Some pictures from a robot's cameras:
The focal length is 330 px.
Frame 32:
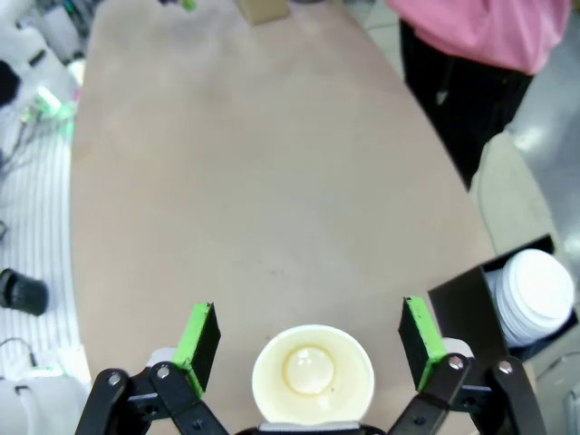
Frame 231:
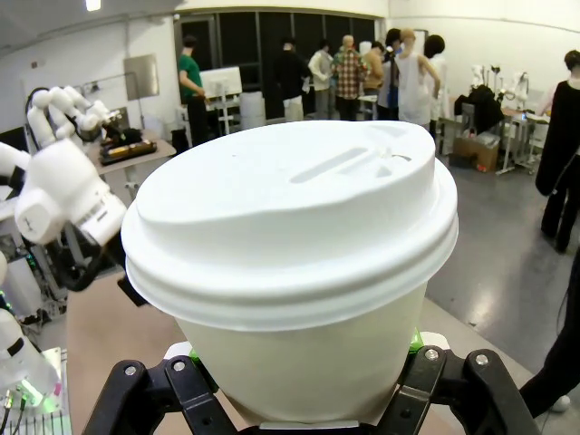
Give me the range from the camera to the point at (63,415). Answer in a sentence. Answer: The point at (63,415) sits about 22.7 inches away.
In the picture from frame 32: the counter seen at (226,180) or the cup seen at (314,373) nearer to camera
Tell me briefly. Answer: Should be the cup.
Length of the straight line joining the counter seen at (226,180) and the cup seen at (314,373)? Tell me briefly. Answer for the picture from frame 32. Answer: About 11.3 inches, straight-line.
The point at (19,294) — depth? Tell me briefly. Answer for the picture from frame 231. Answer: Depth: 68.4 inches.
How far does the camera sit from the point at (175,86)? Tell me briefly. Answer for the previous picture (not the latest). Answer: About 21.2 inches from the camera.
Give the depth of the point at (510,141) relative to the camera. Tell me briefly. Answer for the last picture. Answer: Estimated at 161.2 inches.
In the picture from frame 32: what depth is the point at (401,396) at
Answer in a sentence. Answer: Its depth is about 14.1 inches.
